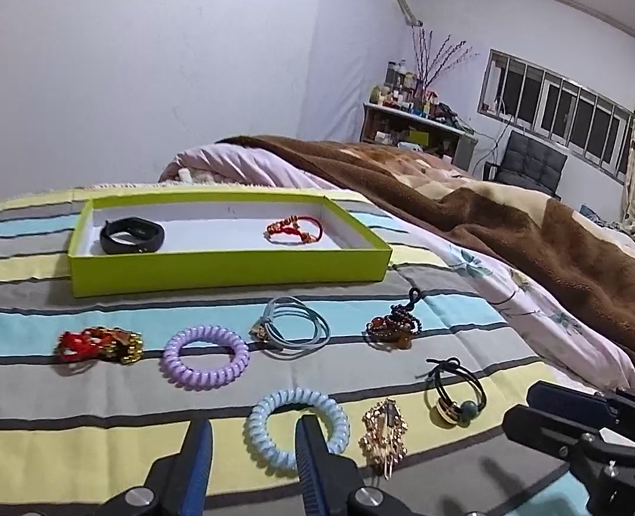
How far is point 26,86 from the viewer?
2.729ft

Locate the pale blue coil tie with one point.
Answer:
(298,427)

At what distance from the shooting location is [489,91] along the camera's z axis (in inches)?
92.46

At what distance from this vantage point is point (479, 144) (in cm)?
245.0

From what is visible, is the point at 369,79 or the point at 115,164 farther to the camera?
the point at 369,79

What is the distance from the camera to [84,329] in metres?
0.206

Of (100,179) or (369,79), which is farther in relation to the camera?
(369,79)

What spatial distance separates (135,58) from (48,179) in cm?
55.4

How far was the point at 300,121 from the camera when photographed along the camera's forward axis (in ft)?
6.573

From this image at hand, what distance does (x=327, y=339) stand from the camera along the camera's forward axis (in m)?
0.253

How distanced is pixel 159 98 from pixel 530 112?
2.400m

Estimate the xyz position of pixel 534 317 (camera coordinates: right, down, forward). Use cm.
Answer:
(36.1, 7.6, 52.4)

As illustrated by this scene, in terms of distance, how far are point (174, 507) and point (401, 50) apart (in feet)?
10.207

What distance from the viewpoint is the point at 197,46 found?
1.308 m

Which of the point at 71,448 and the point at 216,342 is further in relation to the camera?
the point at 216,342

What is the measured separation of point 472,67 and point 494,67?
180 millimetres

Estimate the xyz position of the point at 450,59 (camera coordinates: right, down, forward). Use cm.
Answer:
(105.9, -154.2, 239.0)

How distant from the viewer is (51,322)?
203 mm
